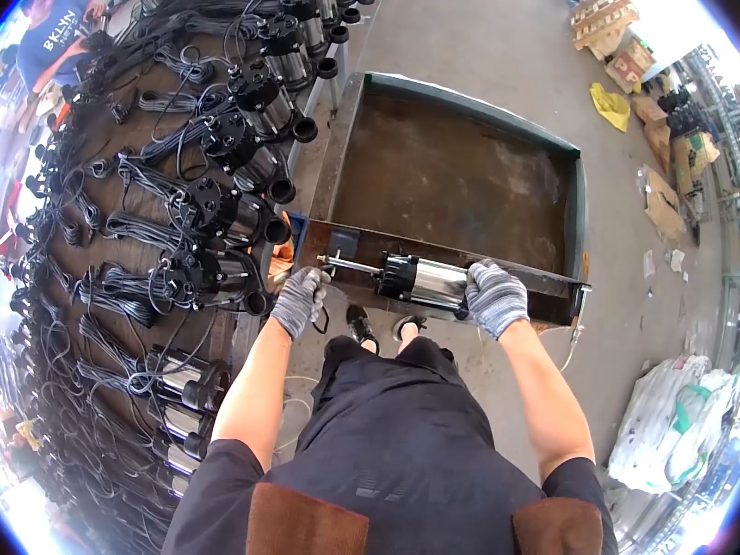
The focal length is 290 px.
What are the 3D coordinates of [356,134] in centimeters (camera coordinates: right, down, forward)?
(-3.3, -37.8, 68.2)

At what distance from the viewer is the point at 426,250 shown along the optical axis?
600 millimetres

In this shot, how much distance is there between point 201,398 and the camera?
17.89 inches

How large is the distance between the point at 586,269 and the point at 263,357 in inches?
32.68

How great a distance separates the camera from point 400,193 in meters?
0.698

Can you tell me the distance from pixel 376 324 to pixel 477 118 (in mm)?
1006

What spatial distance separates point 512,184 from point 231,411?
0.876 meters

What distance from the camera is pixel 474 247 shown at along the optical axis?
74.8cm

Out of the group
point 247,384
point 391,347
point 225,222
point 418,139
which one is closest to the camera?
point 247,384

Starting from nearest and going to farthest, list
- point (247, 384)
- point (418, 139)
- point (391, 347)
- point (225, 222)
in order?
point (247, 384)
point (225, 222)
point (418, 139)
point (391, 347)

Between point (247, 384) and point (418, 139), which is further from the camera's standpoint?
point (418, 139)

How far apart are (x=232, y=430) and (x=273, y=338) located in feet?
0.541

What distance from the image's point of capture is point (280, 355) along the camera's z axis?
1.455 feet

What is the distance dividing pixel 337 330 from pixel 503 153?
103.2 cm

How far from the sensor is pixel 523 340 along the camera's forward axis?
0.367 m

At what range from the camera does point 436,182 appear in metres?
0.715

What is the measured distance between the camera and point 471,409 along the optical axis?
42.1 centimetres

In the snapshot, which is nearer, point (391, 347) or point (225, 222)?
point (225, 222)

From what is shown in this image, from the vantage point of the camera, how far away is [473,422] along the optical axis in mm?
375

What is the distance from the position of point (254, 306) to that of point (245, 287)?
54 millimetres

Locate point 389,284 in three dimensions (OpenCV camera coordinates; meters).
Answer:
(0.035, 0.012, 0.522)

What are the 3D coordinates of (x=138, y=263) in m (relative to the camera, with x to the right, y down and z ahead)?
(-0.601, -0.034, 0.558)
